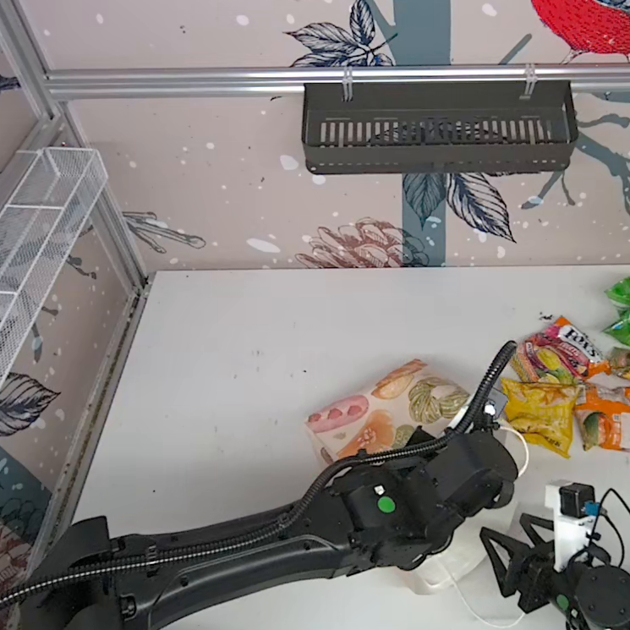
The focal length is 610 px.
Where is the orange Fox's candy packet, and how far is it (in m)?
(629, 419), 0.974 m
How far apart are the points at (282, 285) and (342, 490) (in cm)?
76.2
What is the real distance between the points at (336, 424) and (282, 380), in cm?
23.6
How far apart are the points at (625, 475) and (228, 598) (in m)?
0.689
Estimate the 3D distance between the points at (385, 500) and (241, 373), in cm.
61.4
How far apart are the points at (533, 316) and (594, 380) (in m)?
0.170
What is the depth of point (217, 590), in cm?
44.4
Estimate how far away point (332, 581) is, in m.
0.505
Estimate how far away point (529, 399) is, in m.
0.988
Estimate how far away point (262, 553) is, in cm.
46.7
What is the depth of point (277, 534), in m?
0.473
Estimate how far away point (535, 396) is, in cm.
98.4
